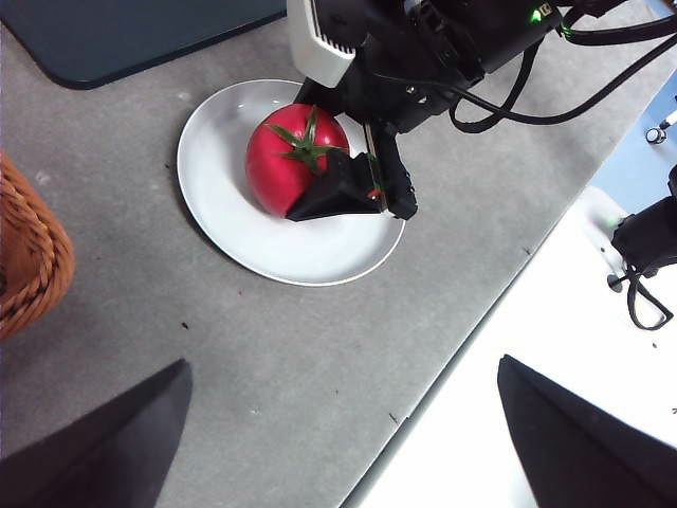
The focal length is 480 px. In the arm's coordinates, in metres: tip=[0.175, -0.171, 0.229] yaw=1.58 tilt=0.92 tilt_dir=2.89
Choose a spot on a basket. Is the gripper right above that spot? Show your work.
Basket: at (36, 248)
Going straight down, the gripper lands at: (240, 466)
Offset right in the image ~ -0.123 m
Offset up in the image ~ 0.092 m
Image right, in the arm's axes = (cos(yaw), sin(yaw)) = (cos(1.58), sin(1.58)) = (-0.009, 1.000)
Image up, in the arm's axes = (-sin(yaw), cos(yaw)) = (-1.000, -0.009)
Move = offset right * image right + offset up * image up = -0.123 * (-0.009, 1.000) + 0.092 * (-1.000, -0.009) = (-0.091, -0.124) m
New position = tip + move = (0.175, -0.171) + (-0.091, -0.124) = (0.084, -0.295) m
Length of the move = sqrt((-0.091)**2 + (-0.124)**2) = 0.154 m
Lined up (within 0.02 m)? 0.154 >= 0.02, so no
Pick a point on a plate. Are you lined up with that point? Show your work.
Plate: at (330, 251)
Going straight down, the gripper lands at: (240, 466)
Offset right in the image ~ 0.052 m
Offset up in the image ~ 0.156 m
Image right, in the arm's axes = (cos(yaw), sin(yaw)) = (cos(1.58), sin(1.58)) = (-0.009, 1.000)
Image up, in the arm's axes = (-sin(yaw), cos(yaw)) = (-1.000, -0.009)
Move = offset right * image right + offset up * image up = 0.052 * (-0.009, 1.000) + 0.156 * (-1.000, -0.009) = (-0.156, 0.051) m
New position = tip + move = (0.175, -0.171) + (-0.156, 0.051) = (0.019, -0.120) m
Length of the move = sqrt((-0.156)**2 + 0.051**2) = 0.164 m
Lined up (within 0.02 m)? 0.164 >= 0.02, so no
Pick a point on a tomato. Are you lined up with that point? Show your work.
Tomato: at (288, 148)
Going straight down, the gripper lands at: (240, 466)
Offset right in the image ~ 0.003 m
Offset up in the image ~ 0.196 m
Image right, in the arm's axes = (cos(yaw), sin(yaw)) = (cos(1.58), sin(1.58)) = (-0.009, 1.000)
Image up, in the arm's axes = (-sin(yaw), cos(yaw)) = (-1.000, -0.009)
Move = offset right * image right + offset up * image up = 0.003 * (-0.009, 1.000) + 0.196 * (-1.000, -0.009) = (-0.196, 0.001) m
New position = tip + move = (0.175, -0.171) + (-0.196, 0.001) = (-0.021, -0.170) m
Length of the move = sqrt((-0.196)**2 + 0.001**2) = 0.196 m
Lined up (within 0.02 m)? 0.196 >= 0.02, so no
